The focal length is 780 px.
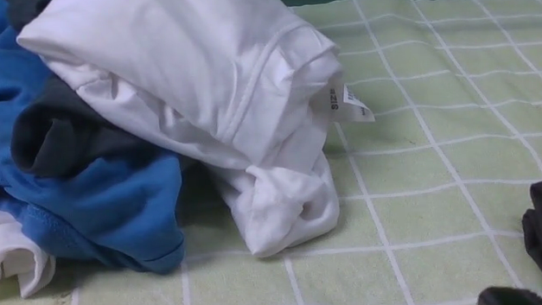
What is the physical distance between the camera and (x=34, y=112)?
0.309 m

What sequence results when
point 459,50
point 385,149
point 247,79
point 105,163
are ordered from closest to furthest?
point 105,163
point 247,79
point 385,149
point 459,50

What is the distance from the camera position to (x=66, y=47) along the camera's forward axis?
1.091 ft

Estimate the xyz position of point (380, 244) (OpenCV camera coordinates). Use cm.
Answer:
(5.1, 4.3, 36.5)

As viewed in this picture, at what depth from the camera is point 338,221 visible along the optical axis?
1.246ft

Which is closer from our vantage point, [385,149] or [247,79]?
[247,79]

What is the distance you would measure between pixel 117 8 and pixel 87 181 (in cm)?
8.0

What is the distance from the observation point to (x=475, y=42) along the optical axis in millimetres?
546

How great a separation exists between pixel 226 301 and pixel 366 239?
0.255 feet

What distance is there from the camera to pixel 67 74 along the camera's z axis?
336 mm

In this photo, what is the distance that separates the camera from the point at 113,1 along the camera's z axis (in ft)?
1.137

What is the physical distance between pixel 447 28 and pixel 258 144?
0.852 feet

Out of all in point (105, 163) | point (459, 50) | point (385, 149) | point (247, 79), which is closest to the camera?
point (105, 163)

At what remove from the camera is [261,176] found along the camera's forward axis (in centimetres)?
36.0

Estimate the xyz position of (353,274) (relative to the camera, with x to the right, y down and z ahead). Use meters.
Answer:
(0.037, 0.054, 0.348)

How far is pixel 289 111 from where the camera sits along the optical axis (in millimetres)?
372

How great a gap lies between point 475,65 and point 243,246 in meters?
0.238

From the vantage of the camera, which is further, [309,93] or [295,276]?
[309,93]

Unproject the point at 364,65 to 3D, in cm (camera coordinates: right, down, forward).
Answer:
(6.1, -5.7, 51.5)

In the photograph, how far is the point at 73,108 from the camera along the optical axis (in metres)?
0.322

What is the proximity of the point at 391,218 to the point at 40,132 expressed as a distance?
17.2cm

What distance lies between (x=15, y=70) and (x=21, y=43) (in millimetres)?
19

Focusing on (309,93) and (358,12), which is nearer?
(309,93)
